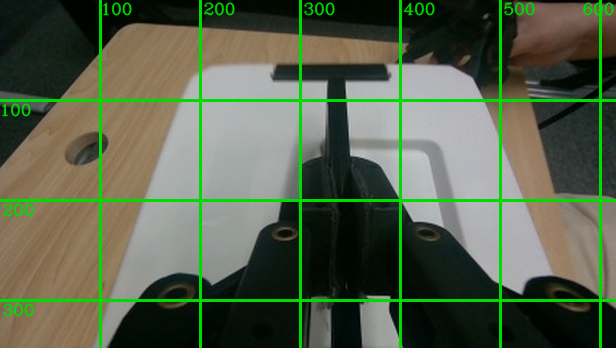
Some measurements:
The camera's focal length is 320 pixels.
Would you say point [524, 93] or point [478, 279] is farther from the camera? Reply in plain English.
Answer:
In this photo, of point [524, 93] and point [478, 279], the more distant one is point [524, 93].
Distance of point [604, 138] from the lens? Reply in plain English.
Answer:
Looking through the camera, point [604, 138] is about 104.2 cm away.
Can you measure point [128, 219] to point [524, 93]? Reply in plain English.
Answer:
Point [128, 219] and point [524, 93] sit about 47.4 cm from each other.
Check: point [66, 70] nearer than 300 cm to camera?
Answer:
Yep
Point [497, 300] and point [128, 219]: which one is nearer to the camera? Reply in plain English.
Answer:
Of point [497, 300] and point [128, 219], the shallower in depth is point [497, 300].
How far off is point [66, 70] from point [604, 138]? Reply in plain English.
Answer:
The estimated distance from point [66, 70] to point [604, 138] is 216.8 cm.
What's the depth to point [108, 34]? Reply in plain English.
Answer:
The distance between the camera and point [108, 34] comes out to 129.7 cm.
